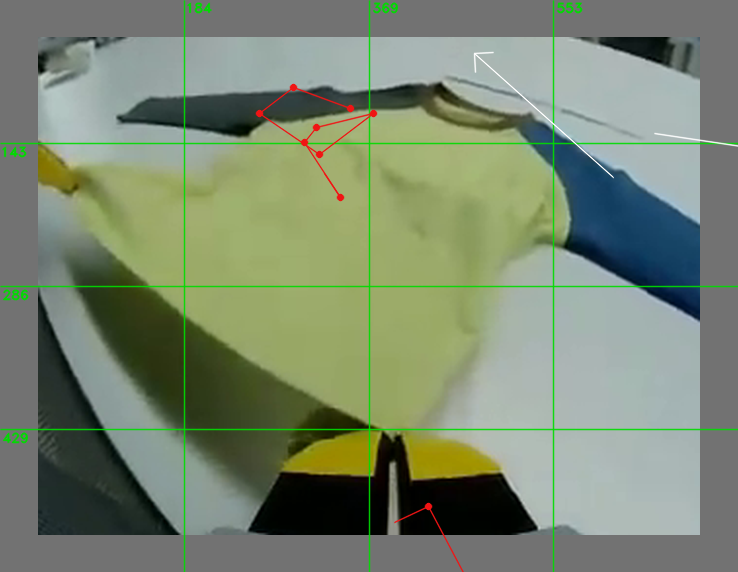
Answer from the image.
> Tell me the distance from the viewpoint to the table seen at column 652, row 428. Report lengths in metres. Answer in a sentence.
From where the picture was taken, the table seen at column 652, row 428 is about 0.17 m away.
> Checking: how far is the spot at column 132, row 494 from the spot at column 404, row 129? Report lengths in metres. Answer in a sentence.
The spot at column 132, row 494 and the spot at column 404, row 129 are 0.38 m apart.
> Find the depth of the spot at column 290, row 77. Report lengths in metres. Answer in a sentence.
From the lens, the spot at column 290, row 77 is about 0.57 m away.
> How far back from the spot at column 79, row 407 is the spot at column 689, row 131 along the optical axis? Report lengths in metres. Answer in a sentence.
The distance from the camera to the spot at column 689, row 131 exceeds that to the spot at column 79, row 407 by 0.23 m.
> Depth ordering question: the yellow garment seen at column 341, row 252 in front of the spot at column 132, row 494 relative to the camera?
nope
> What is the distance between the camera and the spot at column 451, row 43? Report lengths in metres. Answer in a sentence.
From the lens, the spot at column 451, row 43 is about 0.71 m away.
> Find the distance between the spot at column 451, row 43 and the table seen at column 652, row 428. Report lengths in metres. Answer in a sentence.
Measured in 3D, the distance from the spot at column 451, row 43 to the table seen at column 652, row 428 is 0.78 m.
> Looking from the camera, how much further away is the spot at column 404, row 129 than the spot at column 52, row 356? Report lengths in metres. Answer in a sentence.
The camera's distance to the spot at column 404, row 129 is greater than its distance to the spot at column 52, row 356 by 0.16 m.
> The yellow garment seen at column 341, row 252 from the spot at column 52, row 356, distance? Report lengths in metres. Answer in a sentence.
distance from the yellow garment seen at column 341, row 252 to the spot at column 52, row 356 is roughly 0.22 m
